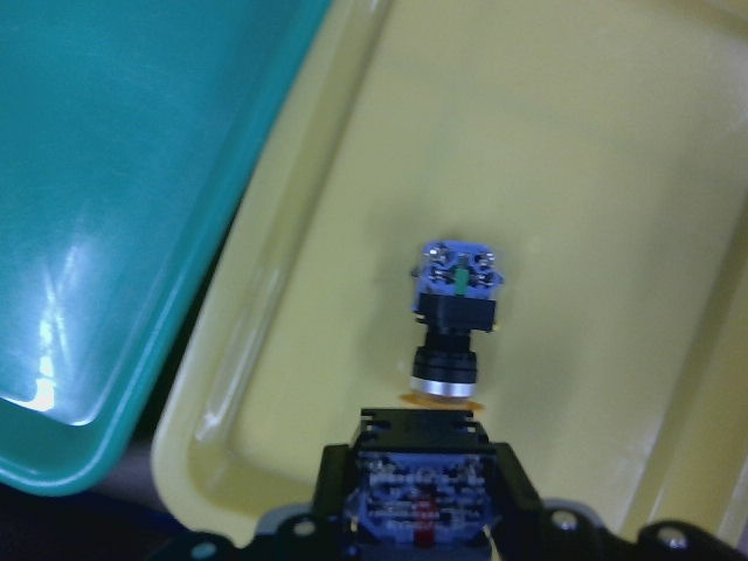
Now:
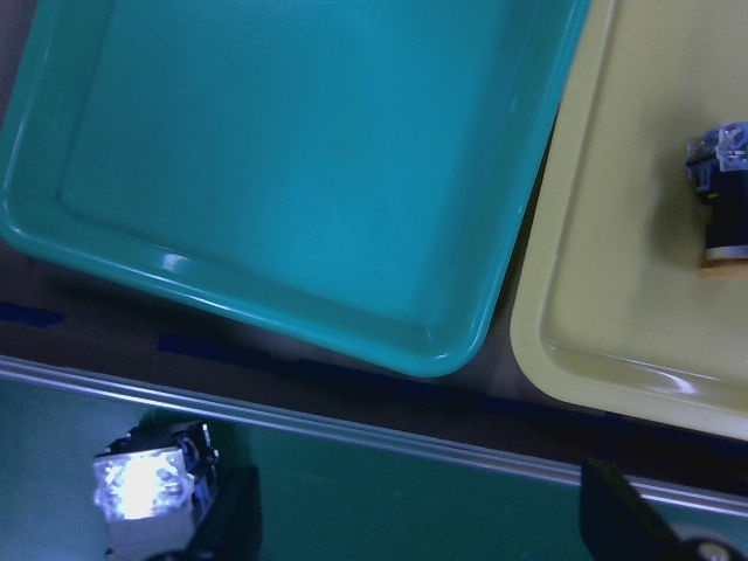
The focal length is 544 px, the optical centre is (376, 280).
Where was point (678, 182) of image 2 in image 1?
[401, 292]
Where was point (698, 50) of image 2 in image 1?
[440, 147]
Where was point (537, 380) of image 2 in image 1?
[178, 511]
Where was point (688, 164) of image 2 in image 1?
[413, 273]
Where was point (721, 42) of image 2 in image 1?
[468, 142]
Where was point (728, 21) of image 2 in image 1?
[479, 119]
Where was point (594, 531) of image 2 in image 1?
on the gripper
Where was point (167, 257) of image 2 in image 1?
out of view
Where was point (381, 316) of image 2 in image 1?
[27, 406]
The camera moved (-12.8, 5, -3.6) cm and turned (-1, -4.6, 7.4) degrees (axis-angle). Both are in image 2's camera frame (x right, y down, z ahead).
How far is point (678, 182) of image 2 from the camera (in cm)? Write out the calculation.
Same point in image 1: (401, 292)
Lens distortion: small
Without the rotation = (401, 292) rotated by (1, 4.6, -7.4) degrees = (446, 276)
Shift in x = 446 - 678 = -232 px
Pixels from centre = 446 - 376 = 70 px
Depth = (focal length * move right - pixels from centre * move ahead) / shift = (544 * (-12.8) - 70 * (-3.6)) / (-232) = (-6963.2 - (-252)) / (-232) = -6711.2 / (-232) = 28.9 cm
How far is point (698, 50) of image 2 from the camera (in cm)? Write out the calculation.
Same point in image 1: (440, 147)
Lens distortion: small
Without the rotation = (440, 147) rotated by (1, 4.6, -7.4) degrees = (466, 125)
Shift in x = 466 - 698 = -232 px
Pixels from centre = 466 - 376 = 90 px
Depth = (focal length * move right - pixels from centre * move ahead) / shift = (544 * (-12.8) - 90 * (-3.6)) / (-232) = (-6963.2 - (-324)) / (-232) = -6639.2 / (-232) = 28.6 cm
